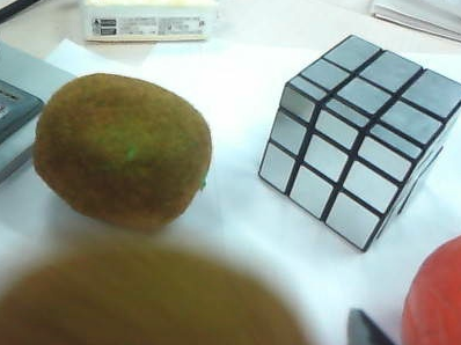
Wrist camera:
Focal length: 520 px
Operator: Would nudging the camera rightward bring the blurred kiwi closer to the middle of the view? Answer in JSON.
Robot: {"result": "no"}
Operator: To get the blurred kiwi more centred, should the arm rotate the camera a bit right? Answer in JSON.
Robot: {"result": "no"}
